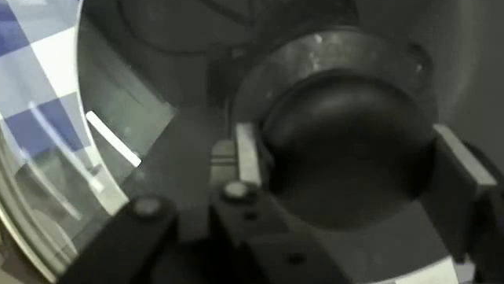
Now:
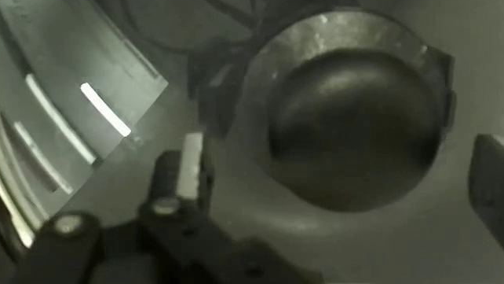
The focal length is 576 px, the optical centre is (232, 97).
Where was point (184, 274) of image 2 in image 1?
on the gripper
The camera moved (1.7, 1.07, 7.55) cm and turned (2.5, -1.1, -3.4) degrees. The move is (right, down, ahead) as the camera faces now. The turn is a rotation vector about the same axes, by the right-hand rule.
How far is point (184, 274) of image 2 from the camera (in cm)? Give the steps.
Match in image 1: it moves with the camera, so can't triangulate
Estimated depth ≈ 10.1 cm
